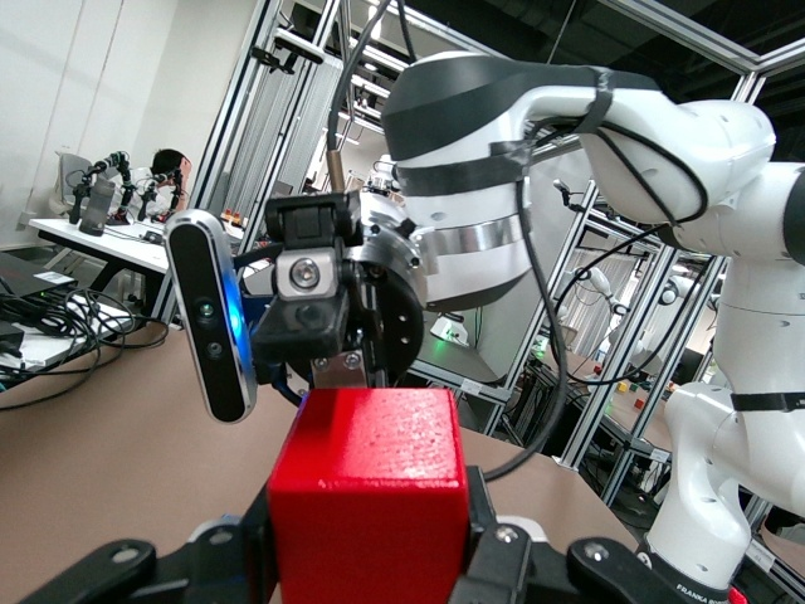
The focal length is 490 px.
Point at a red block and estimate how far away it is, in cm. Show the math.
Position in the image: (370, 491)
Opposite edges: (268, 495), (468, 495)
Apparent size = 468 − 268 = 200 px
True size ≈ 5.0 cm
Distance from the camera = focal length × true size / apparent size = 490 × 5.0 / 200 = 12.2 cm
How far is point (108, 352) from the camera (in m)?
0.966
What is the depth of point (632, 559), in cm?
10.5
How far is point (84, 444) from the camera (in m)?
0.672
